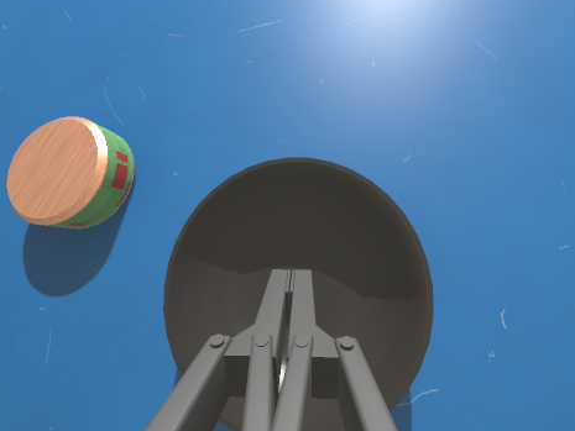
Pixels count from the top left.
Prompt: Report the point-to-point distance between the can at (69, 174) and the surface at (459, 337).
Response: Roughly 28.2 cm in a straight line.

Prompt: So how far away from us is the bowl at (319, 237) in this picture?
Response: I'd say 20.0 cm.

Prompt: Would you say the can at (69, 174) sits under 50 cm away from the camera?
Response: yes

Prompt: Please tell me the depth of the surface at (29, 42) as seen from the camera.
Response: I'd estimate 30.5 cm.

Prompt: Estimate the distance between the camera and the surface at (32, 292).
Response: I'd estimate 25.4 cm.

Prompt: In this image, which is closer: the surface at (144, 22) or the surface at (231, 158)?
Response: The surface at (231, 158) is nearer the lens.

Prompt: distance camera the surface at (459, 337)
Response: Its depth is about 17.6 cm.

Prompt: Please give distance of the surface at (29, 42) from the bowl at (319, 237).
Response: Around 36.6 cm.

